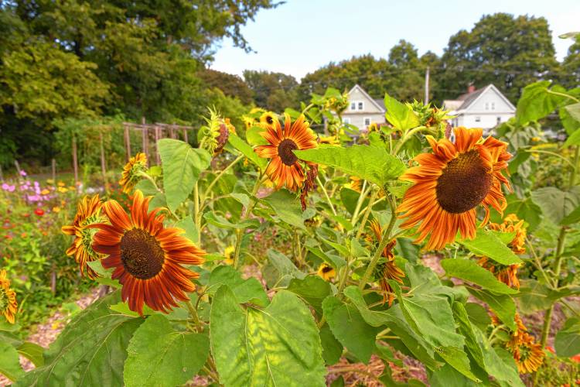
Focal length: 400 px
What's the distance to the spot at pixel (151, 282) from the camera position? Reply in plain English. About 30.7 inches from the camera.
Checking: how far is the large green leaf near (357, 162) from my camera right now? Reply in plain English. Estimated at 29.5 inches.
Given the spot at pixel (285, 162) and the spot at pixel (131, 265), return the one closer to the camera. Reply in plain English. The spot at pixel (131, 265) is closer to the camera.
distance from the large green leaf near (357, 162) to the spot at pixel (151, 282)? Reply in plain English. ~18.4 inches
